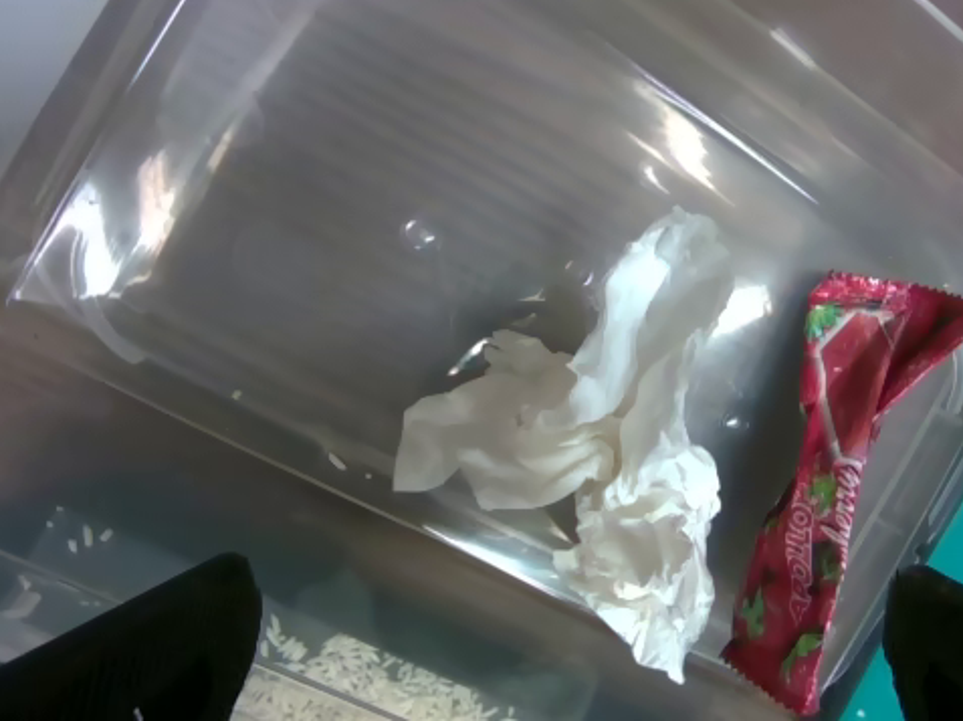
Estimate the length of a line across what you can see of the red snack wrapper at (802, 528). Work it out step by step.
Real size ≈ 13.6 cm
Edges: (741, 673), (906, 283)
Apparent size = √((906 - 741)² + (673 - 283)²) = 423 px
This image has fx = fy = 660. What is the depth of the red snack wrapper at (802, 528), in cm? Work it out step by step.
Distance = focal length · real size / apparent size = 660 · 13.6 / 423 = 21.2 cm
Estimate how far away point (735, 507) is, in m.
0.239
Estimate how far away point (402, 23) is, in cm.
19.9
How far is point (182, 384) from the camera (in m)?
0.198
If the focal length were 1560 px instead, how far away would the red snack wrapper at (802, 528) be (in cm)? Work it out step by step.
Distance = focal length · real size / apparent size = 1560 · 13.6 / 423 = 50.2 cm
